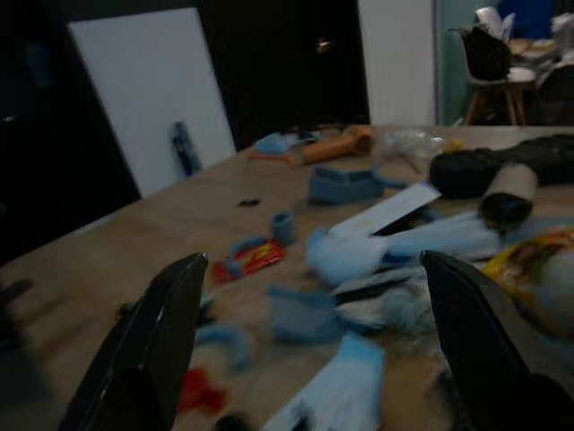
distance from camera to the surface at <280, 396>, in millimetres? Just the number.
241

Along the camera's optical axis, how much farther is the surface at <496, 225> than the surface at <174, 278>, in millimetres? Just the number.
278

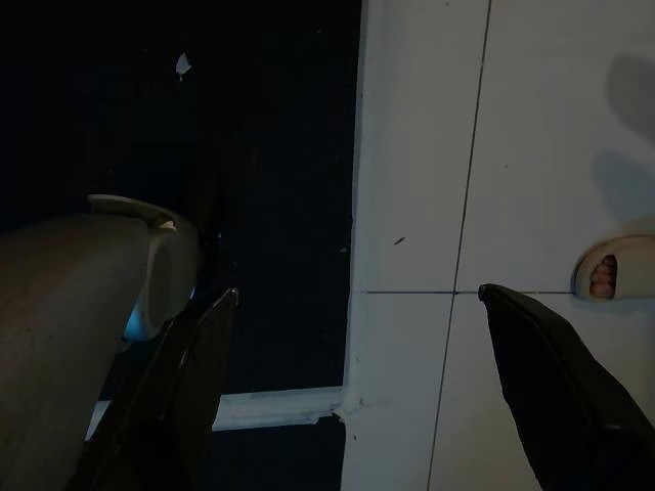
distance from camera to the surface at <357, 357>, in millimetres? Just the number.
687

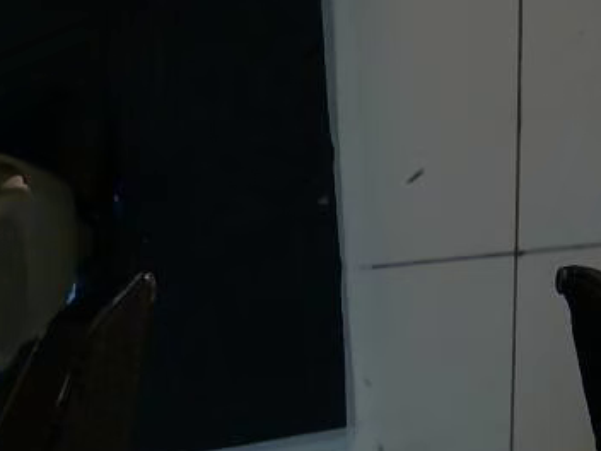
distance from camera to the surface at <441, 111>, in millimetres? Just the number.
638

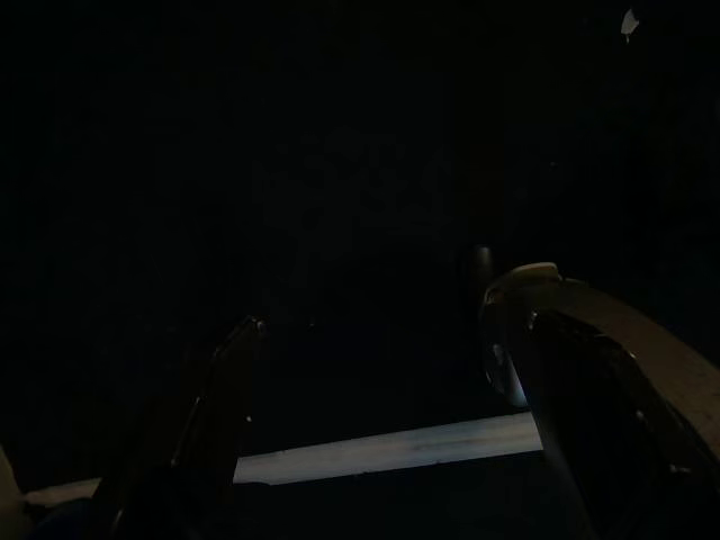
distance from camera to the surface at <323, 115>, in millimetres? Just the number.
504

